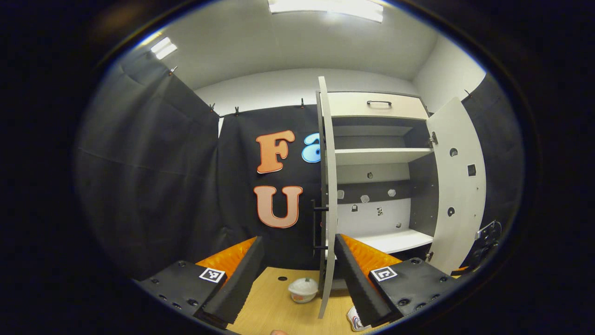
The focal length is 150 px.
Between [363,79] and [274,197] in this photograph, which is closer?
[274,197]

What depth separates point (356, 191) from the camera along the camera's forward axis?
2.277 feet

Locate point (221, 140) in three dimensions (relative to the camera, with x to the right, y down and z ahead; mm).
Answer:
(-570, -243, 1002)

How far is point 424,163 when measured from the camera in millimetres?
520

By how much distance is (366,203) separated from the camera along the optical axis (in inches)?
26.66

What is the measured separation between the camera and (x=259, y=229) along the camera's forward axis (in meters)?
0.89

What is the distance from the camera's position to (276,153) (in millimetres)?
942

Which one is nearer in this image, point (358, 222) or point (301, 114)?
point (358, 222)

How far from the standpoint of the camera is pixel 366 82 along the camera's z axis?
5.248 feet

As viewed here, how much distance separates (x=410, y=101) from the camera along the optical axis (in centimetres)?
41.9

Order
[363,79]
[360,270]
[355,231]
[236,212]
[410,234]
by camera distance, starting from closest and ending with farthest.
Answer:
[360,270]
[410,234]
[355,231]
[236,212]
[363,79]

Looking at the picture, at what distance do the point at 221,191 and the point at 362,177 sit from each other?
2.915 feet

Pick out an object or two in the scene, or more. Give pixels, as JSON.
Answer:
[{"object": "shoe", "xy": [355, 320]}]

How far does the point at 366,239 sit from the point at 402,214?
269 millimetres

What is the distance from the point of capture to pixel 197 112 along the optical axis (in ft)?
2.53

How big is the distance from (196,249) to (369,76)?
288.1cm

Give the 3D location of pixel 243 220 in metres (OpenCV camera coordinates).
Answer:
(-0.363, 0.403, 0.912)

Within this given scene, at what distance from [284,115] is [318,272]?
4.125ft
